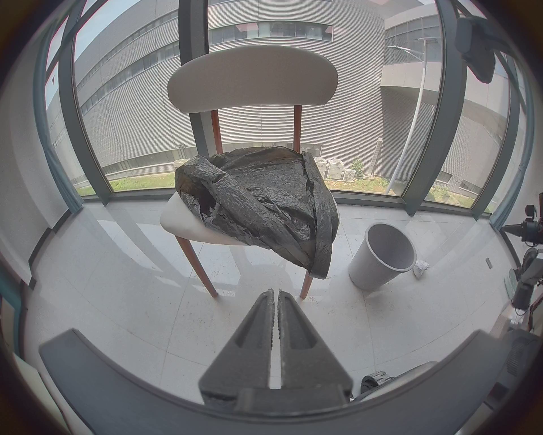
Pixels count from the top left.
Q: How far do you reckon pixel (241,162) is from pixel (280,153) (centimeters)?
A: 11.5 centimeters
Q: How far do you reckon pixel (206,223) is from pixel (316,232) (centimeters)?
A: 18.9 centimeters
Q: How far do you reckon pixel (204,306) is from pixel (163,266) (centimeters)?
A: 31.9 centimeters
Q: Of the two, pixel (280,153) and pixel (222,256), which one is farther back?
A: Pixel (222,256)
Q: Which one is closer to the lens, pixel (163,266) or pixel (206,223), in this image?
A: Pixel (206,223)
